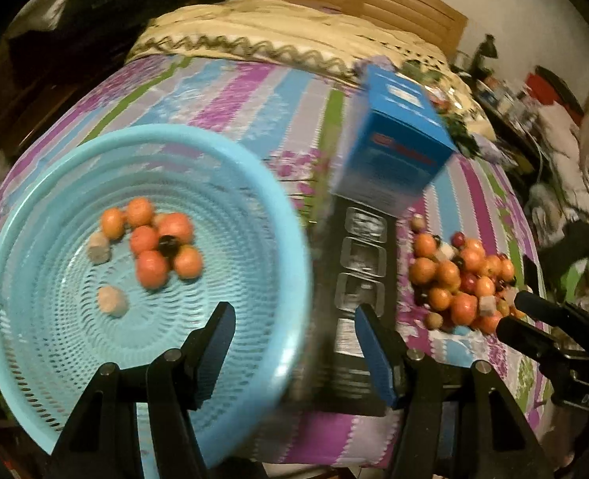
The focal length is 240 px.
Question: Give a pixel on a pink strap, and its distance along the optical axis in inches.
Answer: No pink strap in view, so I can't say.

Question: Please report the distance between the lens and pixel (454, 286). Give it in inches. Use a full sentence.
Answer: From the look of it, pixel (454, 286) is 11.6 inches from the camera.

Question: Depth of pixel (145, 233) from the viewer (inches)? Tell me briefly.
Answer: The depth of pixel (145, 233) is 9.4 inches.

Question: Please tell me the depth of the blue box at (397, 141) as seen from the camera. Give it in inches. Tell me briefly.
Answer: The depth of the blue box at (397, 141) is 6.8 inches.

